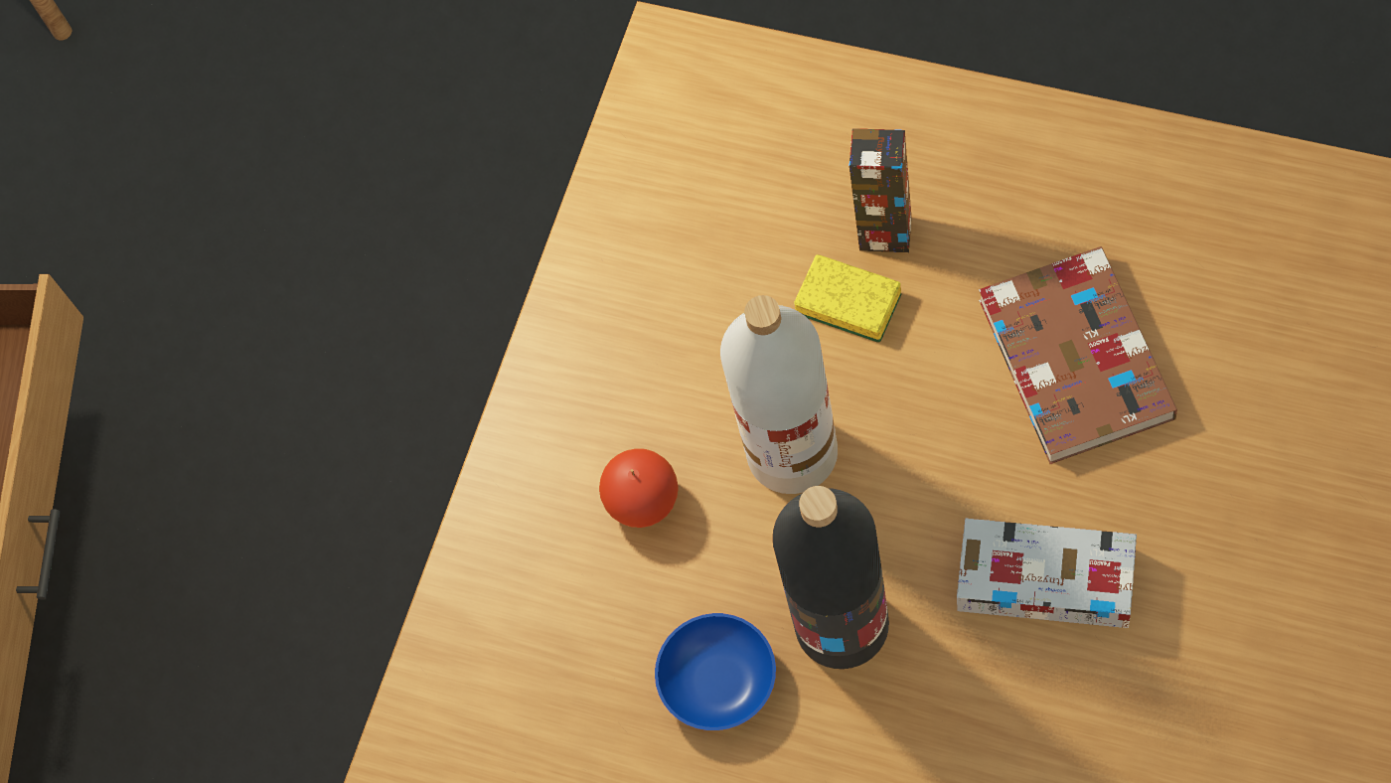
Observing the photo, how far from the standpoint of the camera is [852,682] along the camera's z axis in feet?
7.279

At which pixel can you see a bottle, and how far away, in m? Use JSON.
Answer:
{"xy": [832, 576], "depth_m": 2.008}

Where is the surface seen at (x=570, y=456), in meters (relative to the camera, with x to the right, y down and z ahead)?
(-0.121, 0.063, 2.344)

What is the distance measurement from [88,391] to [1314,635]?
1737 mm

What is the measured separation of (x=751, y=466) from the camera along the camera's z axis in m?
2.292

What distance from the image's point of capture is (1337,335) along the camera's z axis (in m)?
2.300

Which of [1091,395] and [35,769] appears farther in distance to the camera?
[35,769]

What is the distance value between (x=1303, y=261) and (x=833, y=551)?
641mm

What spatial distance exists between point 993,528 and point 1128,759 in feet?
0.791

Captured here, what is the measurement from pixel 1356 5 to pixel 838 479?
4.399 ft

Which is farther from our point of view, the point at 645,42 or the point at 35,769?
the point at 35,769

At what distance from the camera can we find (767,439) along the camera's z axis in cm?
218.3

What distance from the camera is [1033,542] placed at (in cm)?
221.0

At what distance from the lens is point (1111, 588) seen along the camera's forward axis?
7.164ft

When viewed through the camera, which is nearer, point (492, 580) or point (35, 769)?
point (492, 580)

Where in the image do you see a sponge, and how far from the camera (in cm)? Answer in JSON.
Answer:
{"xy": [848, 298], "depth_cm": 234.9}

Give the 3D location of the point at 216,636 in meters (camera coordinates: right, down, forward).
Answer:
(-0.609, 0.311, 3.062)

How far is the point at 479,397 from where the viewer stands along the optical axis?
3.154 metres

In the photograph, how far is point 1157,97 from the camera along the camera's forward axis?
3214 millimetres
